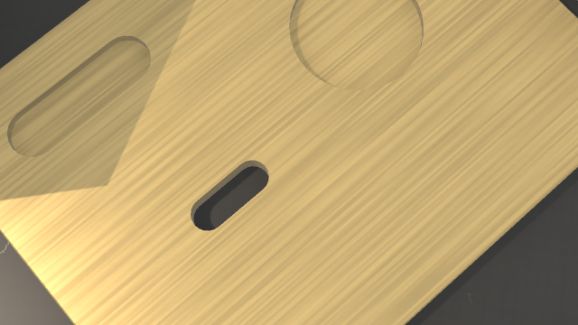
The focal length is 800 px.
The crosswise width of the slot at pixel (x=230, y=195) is 1.1 centimeters.
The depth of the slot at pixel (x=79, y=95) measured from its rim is 0.4 centimeters.
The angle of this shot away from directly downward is 14°.
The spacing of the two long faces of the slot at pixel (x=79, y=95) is 1.7 centimeters.
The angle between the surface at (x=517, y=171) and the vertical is 90°.
